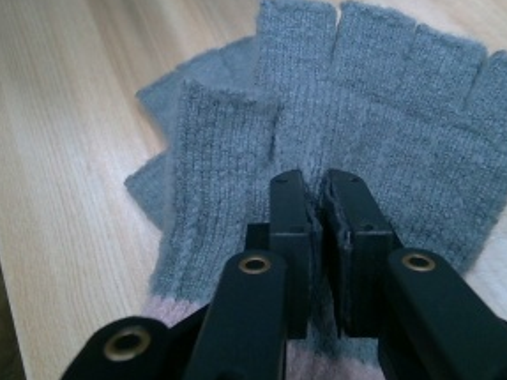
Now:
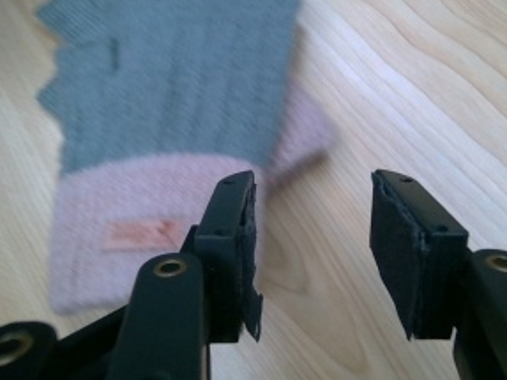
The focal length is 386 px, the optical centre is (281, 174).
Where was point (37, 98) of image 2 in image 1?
[126, 182]
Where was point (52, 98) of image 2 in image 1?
[139, 184]
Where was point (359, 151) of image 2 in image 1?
hidden
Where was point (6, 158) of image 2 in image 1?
[85, 238]
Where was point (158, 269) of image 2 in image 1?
on the gripper
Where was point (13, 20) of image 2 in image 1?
[113, 93]
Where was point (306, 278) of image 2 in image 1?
out of view
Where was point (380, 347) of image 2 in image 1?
out of view
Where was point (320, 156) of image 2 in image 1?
hidden
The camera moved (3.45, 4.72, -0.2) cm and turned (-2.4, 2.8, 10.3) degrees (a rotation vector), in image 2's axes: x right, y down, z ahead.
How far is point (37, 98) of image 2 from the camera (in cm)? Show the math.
Match in image 1: (126, 182)
Lens distortion: small
With the camera's turn undone = (126, 182) rotated by (2.4, -2.8, -10.3) degrees = (107, 196)
Shift in y = 196 − 98 = 98 px
Pixels from centre = 196 − 174 = 22 px
Depth = (focal length × move down − pixels from centre × move ahead) / shift = (386 × 4.72 − 22 × (-0.2)) / 98 = (1821.92 − (-4.4)) / 98 = 1826.32 / 98 = 18.6 cm
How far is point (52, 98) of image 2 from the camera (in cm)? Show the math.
Match in image 1: (139, 184)
Lens distortion: small
With the camera's turn undone = (139, 184) rotated by (2.4, -2.8, -10.3) degrees = (120, 195)
Shift in y = 195 − 98 = 97 px
Pixels from centre = 195 − 174 = 21 px
Depth = (focal length × move down − pixels from centre × move ahead) / shift = (386 × 4.72 − 21 × (-0.2)) / 97 = (1821.92 − (-4.2)) / 97 = 1826.12 / 97 = 18.8 cm
